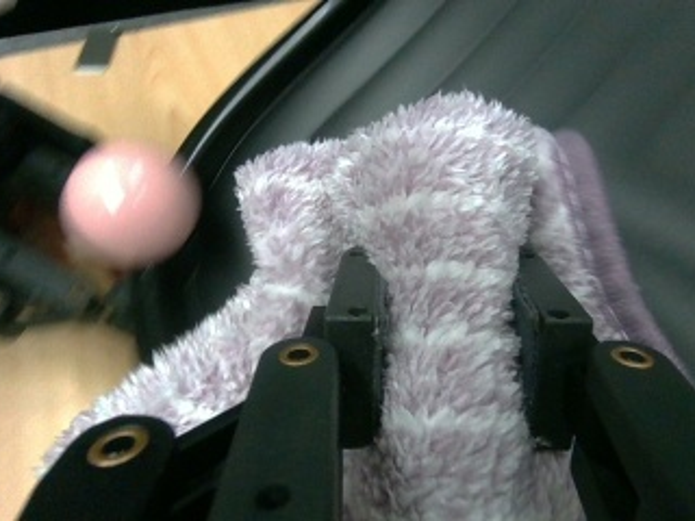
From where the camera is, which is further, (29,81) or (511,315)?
(29,81)

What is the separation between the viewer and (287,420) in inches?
2.44

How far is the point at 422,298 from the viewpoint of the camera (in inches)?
3.65

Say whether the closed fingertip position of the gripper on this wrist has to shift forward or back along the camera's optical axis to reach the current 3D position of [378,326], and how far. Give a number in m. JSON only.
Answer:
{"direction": "back", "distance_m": 0.025}

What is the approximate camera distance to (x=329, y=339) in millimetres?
82

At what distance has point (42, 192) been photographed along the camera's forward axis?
18.1 centimetres

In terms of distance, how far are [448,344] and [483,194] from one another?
0.03m

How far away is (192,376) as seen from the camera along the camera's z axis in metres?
0.11

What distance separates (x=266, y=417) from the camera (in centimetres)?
6.3

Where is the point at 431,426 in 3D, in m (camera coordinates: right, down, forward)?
(0.015, 0.030, 0.083)

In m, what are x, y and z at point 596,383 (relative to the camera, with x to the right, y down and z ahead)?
(0.037, 0.018, 0.068)

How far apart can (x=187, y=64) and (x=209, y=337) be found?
302 millimetres

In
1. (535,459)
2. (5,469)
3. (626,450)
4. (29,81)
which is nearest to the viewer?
(626,450)

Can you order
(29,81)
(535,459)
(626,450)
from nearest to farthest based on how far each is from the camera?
1. (626,450)
2. (535,459)
3. (29,81)

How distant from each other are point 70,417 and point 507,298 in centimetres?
22.0

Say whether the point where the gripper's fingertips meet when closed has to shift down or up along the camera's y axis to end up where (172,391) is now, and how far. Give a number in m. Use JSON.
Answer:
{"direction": "down", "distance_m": 0.021}

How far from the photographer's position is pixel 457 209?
3.80 inches

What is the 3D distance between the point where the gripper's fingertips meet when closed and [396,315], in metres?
0.02

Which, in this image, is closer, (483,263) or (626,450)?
(626,450)

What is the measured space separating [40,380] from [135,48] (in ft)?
0.82

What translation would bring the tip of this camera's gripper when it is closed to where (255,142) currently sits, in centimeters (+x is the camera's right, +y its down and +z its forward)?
(-4.8, -4.4, 4.3)

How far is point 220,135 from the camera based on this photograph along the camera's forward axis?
0.15 m

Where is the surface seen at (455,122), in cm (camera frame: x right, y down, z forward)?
(2.6, -3.3, 11.0)

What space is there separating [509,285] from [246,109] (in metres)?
0.10

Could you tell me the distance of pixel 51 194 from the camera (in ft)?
0.60

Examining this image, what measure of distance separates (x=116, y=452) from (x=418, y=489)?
4.8cm

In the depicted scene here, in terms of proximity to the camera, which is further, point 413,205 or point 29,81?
point 29,81
